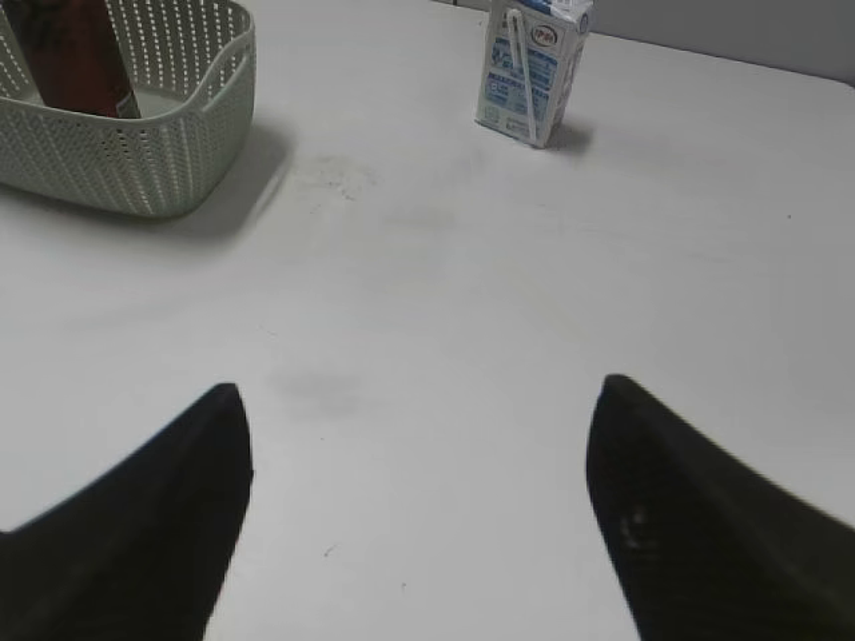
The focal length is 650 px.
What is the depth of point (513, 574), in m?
0.308
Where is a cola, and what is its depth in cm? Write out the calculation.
Location: (74, 54)
Opposite edges: (29, 71), (117, 43)
Span in the image = sqrt((117 - 29)^2 + (71 - 43)^2) = 92 px
Real span ≈ 5.3 cm
Distance = focal length * real span / span in the image = 650 * 5.3 / 92 = 37.4 cm
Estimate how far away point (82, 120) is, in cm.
35.0
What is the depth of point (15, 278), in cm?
40.5
